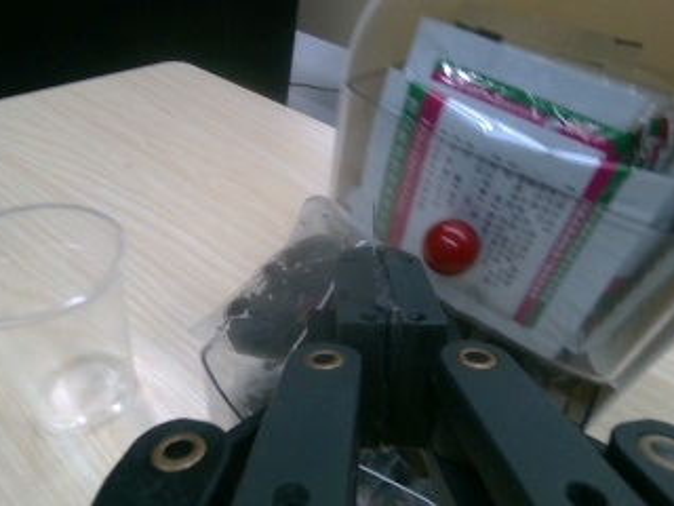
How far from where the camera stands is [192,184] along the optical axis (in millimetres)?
384

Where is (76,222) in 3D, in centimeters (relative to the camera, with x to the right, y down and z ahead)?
(-11.7, -1.4, 20.2)

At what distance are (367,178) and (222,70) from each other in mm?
1175

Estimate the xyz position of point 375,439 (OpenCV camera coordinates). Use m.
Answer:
(0.007, 0.033, 0.080)

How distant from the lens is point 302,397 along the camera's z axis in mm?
63

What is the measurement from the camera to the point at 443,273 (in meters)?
0.139

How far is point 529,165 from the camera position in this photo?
0.401 ft

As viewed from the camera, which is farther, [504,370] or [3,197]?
[3,197]

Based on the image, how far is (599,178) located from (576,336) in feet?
0.174

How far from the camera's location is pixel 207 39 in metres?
1.114

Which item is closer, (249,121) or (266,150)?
(266,150)

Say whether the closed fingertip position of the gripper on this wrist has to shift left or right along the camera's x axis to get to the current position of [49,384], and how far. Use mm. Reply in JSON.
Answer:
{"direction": "left", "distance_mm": 123}

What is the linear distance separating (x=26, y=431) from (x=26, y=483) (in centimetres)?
2.6

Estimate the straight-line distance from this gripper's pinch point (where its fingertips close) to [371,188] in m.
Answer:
0.058

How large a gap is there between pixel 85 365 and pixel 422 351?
0.163 meters

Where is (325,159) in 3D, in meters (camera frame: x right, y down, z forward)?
(-0.011, -0.090, 0.442)

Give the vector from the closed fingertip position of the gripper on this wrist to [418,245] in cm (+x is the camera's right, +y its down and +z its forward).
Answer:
(2.1, -0.9, 4.5)

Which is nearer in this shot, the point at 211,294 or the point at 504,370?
the point at 504,370

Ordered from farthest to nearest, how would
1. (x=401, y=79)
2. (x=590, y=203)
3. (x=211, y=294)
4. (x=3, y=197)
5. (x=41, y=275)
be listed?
(x=3, y=197) → (x=211, y=294) → (x=41, y=275) → (x=401, y=79) → (x=590, y=203)

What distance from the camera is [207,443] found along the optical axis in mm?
57

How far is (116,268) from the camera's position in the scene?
0.176m

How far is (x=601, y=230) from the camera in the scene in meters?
0.121

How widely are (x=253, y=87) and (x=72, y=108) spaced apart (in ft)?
3.057

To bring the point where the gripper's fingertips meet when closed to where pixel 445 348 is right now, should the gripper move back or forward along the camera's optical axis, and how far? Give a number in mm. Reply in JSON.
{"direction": "back", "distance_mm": 37}

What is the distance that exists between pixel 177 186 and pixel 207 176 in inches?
1.10

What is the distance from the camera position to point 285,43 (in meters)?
1.345

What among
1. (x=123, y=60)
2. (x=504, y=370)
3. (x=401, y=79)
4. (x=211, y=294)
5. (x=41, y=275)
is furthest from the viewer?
(x=123, y=60)
